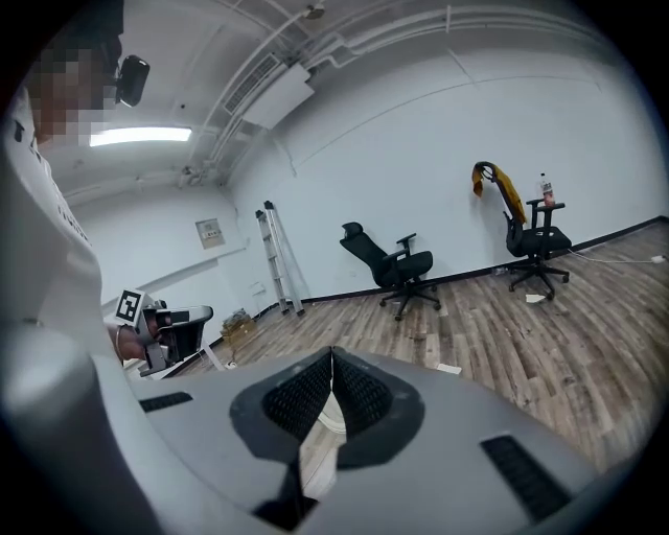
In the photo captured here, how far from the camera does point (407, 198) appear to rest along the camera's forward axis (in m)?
1.594

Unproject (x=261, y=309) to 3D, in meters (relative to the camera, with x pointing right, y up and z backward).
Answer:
(-1.569, -0.874, -3.271)

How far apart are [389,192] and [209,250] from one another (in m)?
3.145

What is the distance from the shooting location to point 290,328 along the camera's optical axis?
214.5 cm

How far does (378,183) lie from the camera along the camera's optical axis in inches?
66.10

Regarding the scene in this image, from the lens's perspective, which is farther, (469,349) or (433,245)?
(433,245)

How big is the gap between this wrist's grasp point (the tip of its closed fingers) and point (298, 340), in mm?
1880

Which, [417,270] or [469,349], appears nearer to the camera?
[469,349]

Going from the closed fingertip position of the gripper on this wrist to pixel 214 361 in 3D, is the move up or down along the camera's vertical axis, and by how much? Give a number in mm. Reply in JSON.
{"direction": "down", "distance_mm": 724}

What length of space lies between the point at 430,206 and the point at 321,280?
1.884 metres

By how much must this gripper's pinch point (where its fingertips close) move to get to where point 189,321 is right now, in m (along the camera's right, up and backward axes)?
(-0.248, -0.038, -0.111)

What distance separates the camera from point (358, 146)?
63.53 inches

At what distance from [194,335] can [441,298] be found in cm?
187.7

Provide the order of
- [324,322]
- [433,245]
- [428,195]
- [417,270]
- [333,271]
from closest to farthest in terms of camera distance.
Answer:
1. [417,270]
2. [428,195]
3. [433,245]
4. [324,322]
5. [333,271]

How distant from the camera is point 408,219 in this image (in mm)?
1678

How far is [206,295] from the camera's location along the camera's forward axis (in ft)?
7.863

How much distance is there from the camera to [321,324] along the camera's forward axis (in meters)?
1.950

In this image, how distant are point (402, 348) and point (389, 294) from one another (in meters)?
1.018

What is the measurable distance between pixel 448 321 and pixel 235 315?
10.012 feet

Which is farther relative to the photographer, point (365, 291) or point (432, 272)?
point (365, 291)

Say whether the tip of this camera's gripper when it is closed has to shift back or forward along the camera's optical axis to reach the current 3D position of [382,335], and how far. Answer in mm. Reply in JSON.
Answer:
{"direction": "forward", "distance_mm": 1227}

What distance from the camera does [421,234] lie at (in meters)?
1.663

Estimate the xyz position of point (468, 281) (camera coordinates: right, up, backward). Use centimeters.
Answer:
(155.8, -12.9, -148.4)

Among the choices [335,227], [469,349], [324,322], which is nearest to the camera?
[469,349]

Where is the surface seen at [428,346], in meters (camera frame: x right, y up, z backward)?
(0.701, -0.562, -0.999)

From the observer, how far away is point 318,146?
1.823 metres

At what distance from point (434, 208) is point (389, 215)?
516mm
